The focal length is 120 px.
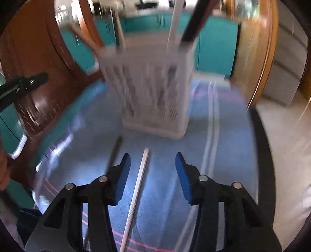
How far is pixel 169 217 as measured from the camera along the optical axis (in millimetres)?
132

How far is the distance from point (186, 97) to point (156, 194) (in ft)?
0.49

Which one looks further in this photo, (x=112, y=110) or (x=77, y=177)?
(x=112, y=110)

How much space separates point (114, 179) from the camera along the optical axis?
0.08 metres

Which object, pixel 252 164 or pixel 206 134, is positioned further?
pixel 206 134

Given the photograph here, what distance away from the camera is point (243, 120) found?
20.8 cm

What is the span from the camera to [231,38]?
784 mm

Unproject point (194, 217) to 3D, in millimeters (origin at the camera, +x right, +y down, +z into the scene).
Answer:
(57, 130, 125)

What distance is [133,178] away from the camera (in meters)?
0.18

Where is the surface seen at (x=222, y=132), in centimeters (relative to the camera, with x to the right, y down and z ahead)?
(13.3, 1.2, 20.7)

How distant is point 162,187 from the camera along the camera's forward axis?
0.17 metres

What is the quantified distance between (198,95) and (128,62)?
0.20m

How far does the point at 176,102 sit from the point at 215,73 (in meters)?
1.38

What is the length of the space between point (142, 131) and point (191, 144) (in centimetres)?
10.0

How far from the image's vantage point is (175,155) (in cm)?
19.9

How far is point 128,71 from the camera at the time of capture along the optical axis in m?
0.15

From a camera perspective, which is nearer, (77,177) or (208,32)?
(77,177)
